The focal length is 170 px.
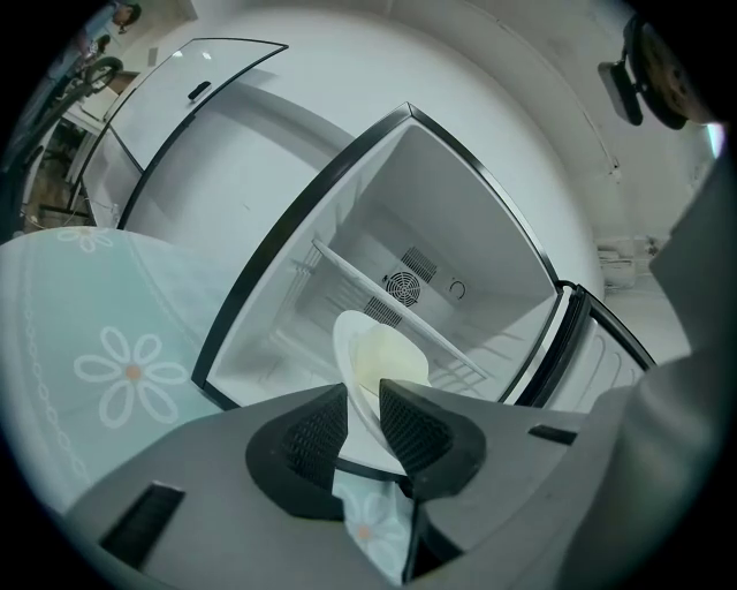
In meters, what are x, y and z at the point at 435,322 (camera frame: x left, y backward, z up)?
(-0.168, -0.418, -0.070)

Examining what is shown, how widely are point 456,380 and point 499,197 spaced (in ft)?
1.09

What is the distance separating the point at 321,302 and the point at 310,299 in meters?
0.03

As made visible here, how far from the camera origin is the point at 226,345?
157 mm

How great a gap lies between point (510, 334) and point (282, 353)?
0.44 metres

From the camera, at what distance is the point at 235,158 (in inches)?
25.66

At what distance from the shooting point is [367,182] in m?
0.21

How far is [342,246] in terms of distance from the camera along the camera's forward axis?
361mm

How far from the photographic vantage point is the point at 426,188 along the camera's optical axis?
0.828 ft

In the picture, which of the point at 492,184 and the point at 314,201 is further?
the point at 492,184

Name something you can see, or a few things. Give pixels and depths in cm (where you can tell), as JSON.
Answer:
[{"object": "cloth", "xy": [47, 300]}, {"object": "plate", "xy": [347, 341]}, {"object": "fridge", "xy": [462, 232], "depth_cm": 28.9}]

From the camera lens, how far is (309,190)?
0.16 metres

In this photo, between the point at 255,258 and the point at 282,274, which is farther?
the point at 282,274

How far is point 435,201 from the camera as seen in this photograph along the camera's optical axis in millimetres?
265

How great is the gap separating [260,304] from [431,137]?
0.29 metres

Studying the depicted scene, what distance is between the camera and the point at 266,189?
0.70 metres

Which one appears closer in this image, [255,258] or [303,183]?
[255,258]

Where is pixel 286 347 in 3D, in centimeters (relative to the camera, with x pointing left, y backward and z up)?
(17.5, -34.1, -11.3)
